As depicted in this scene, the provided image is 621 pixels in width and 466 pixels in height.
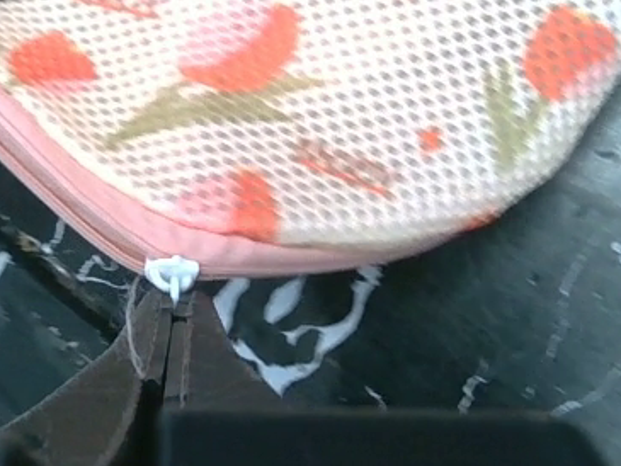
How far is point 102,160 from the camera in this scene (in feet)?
0.459

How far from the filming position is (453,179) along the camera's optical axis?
0.149m

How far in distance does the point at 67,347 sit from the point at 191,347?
0.512 feet

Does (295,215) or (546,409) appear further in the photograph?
(546,409)

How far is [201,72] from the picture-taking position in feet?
0.471

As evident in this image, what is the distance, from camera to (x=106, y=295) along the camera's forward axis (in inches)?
9.50

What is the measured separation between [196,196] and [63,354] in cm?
13.4

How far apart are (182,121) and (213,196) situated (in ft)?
0.052

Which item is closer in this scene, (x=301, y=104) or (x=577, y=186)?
(x=301, y=104)

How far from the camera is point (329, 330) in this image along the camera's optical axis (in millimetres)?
218

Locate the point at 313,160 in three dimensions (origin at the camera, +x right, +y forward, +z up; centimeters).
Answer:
(0.0, 14.1, 1.4)

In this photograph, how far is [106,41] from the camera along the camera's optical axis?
0.149m

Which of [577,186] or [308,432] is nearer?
[308,432]

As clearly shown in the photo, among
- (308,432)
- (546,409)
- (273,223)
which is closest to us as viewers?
(308,432)

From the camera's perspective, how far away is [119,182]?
0.139 metres

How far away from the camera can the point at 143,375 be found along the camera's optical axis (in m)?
0.096

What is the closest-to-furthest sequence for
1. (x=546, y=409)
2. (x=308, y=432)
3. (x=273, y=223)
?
(x=308, y=432), (x=273, y=223), (x=546, y=409)

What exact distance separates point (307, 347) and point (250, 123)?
0.316 feet

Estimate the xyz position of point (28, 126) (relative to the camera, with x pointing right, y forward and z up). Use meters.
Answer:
(-0.057, 0.143, 0.021)

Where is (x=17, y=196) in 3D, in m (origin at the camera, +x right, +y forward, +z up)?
(-0.105, 0.254, 0.013)

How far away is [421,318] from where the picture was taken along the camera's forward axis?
0.210m

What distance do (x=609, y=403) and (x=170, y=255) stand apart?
12.2cm

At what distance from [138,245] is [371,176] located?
0.047 meters
